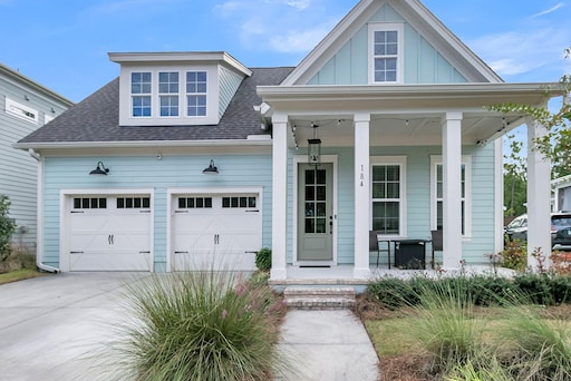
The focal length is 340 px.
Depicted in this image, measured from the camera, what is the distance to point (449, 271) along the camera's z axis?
19.0ft

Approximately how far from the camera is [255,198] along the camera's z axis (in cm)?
898

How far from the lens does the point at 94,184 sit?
9292mm

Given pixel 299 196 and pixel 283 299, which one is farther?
pixel 299 196

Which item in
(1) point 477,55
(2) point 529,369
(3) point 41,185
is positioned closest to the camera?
(2) point 529,369

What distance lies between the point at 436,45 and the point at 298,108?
3831 mm

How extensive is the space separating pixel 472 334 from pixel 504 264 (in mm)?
5915

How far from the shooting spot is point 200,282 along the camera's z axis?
290 centimetres

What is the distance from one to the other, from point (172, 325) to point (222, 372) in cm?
55

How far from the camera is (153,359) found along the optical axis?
259cm

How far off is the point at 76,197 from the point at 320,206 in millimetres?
6563

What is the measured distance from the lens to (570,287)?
4.99 meters

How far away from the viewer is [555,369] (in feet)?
7.86

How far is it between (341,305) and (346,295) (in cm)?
29

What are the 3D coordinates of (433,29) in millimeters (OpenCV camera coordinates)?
(3239, -3509, 7436)

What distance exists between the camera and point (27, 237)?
462 inches

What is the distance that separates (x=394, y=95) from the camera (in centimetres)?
603

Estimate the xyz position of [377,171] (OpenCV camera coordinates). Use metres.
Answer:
(2.32, -0.48, 8.44)

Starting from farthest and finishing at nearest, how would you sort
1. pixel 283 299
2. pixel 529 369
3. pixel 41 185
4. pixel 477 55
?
pixel 41 185
pixel 477 55
pixel 283 299
pixel 529 369

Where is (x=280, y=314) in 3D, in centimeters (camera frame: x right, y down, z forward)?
(-7, 186, 501)

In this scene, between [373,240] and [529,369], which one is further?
[373,240]

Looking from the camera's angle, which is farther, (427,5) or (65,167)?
(65,167)

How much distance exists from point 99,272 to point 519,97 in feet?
33.9
